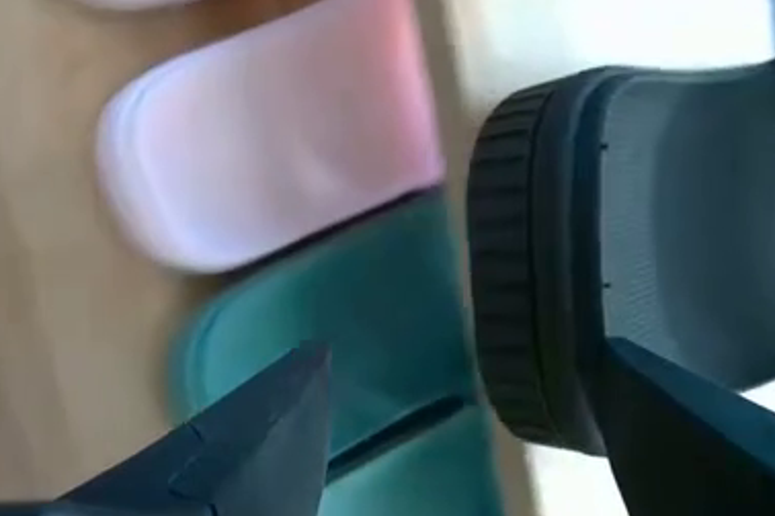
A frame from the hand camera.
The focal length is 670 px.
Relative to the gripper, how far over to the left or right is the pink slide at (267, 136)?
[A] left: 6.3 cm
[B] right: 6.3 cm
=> [A] left: 6.3 cm
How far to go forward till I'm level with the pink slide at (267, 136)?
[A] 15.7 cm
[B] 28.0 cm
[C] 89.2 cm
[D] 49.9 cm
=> [A] 15.7 cm
